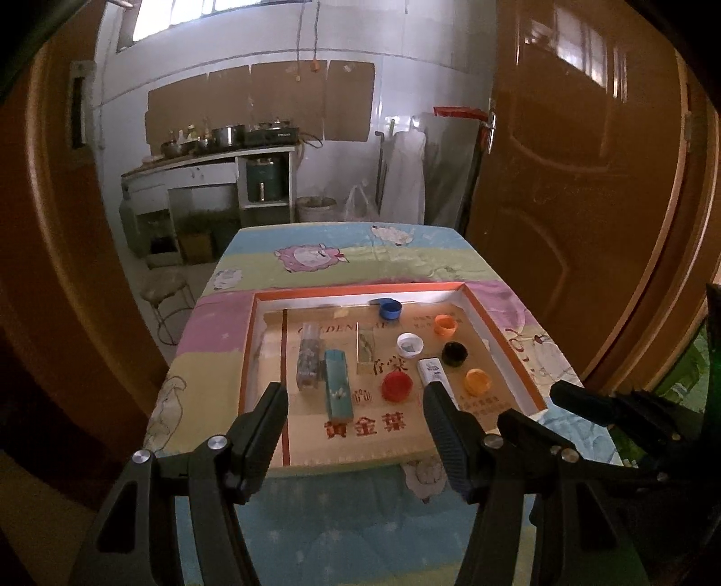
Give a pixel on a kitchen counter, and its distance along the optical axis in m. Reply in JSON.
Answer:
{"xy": [212, 158], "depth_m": 1.241}

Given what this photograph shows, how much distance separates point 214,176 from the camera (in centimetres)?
133.9

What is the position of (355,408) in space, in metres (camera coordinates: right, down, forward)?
(-0.002, 0.092, 0.260)

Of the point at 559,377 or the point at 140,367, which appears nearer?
the point at 140,367

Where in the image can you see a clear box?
[309, 359]

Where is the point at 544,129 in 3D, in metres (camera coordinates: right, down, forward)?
(0.556, -0.550, 0.539)

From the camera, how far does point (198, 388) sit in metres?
0.257

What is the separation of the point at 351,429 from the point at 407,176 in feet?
4.557

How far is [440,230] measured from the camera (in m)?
0.653

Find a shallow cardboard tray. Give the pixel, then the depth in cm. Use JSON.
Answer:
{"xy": [491, 325], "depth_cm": 32.9}

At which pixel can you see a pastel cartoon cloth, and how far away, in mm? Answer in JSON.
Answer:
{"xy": [316, 262], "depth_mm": 479}

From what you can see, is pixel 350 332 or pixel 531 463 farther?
pixel 350 332

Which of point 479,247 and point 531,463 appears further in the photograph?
point 479,247

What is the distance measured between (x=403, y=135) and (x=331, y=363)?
53.55 inches

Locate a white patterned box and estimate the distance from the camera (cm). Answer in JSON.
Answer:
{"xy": [433, 370], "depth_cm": 28.4}

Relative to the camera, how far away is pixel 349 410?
24.7 centimetres

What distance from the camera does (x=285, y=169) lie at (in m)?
1.500

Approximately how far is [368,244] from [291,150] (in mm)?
1165

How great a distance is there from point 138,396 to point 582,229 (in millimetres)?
884

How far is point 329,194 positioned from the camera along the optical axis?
6.470 ft

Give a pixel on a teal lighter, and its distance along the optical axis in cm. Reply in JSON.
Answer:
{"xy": [337, 383], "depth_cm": 26.6}

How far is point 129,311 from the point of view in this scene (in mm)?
210

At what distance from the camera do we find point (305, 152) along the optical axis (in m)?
1.732
